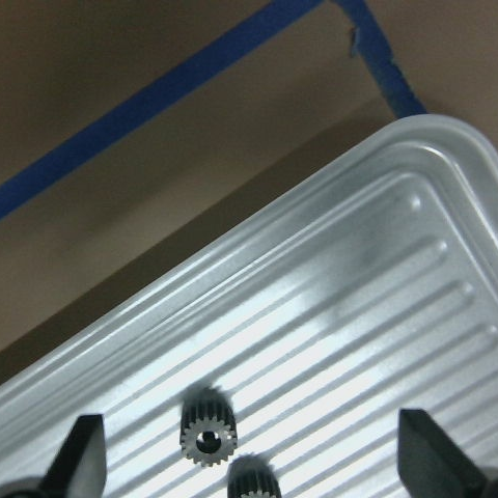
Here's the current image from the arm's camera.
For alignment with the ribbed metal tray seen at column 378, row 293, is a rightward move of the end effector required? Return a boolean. True
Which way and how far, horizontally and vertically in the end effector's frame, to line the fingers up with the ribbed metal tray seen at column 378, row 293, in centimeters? 4.9 cm to the right; 4.1 cm up
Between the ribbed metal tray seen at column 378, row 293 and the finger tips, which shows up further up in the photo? The ribbed metal tray seen at column 378, row 293
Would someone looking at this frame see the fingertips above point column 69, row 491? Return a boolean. True
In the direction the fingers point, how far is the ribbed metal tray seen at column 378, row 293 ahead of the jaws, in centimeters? 2.2 cm
